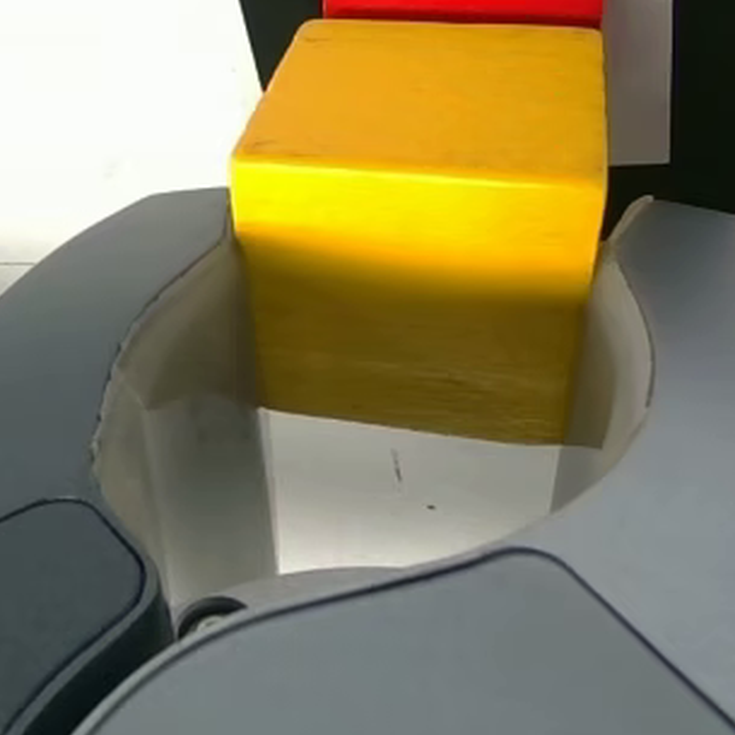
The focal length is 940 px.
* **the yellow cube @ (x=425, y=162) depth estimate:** 98 mm
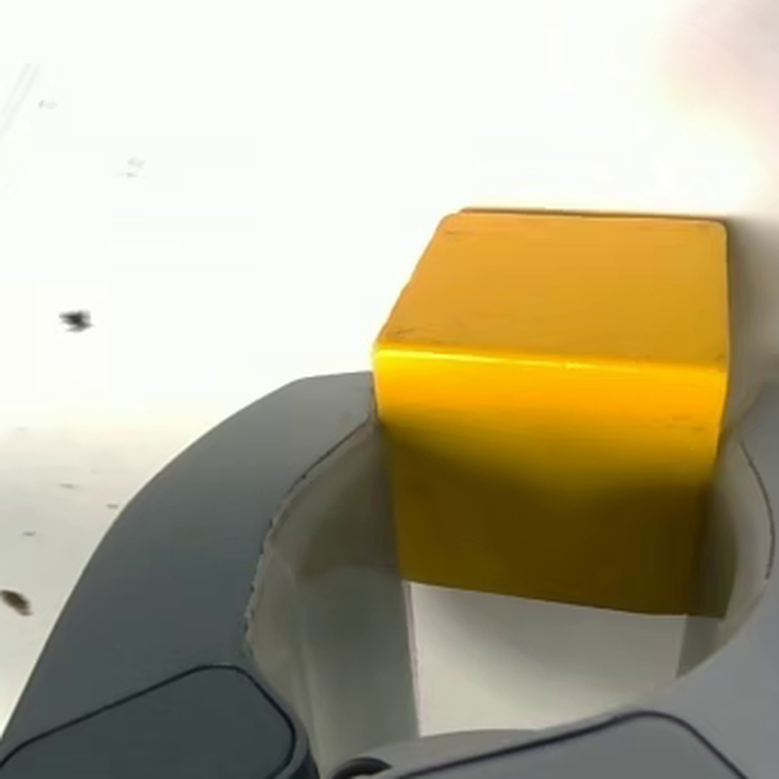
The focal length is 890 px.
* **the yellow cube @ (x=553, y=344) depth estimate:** 98 mm
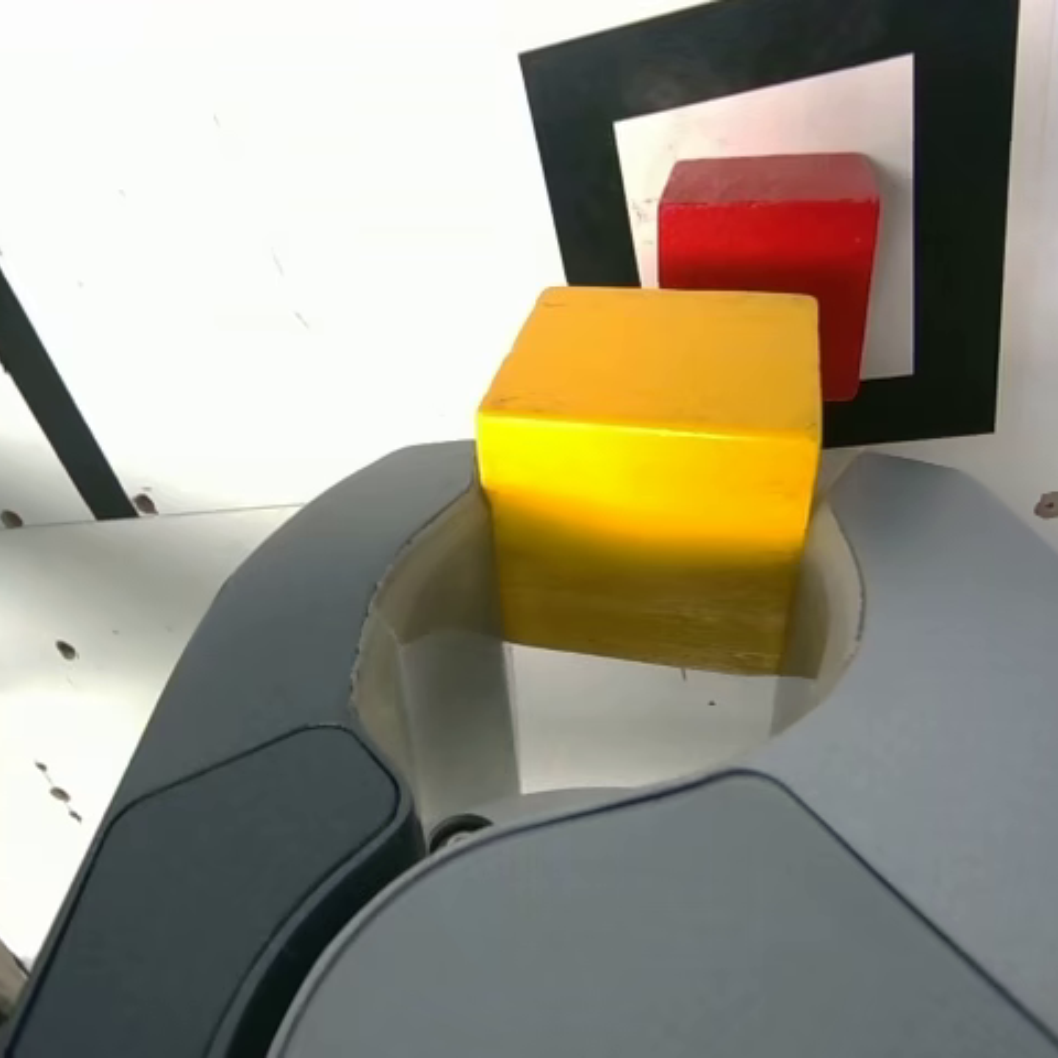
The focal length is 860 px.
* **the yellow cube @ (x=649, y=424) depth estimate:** 96 mm
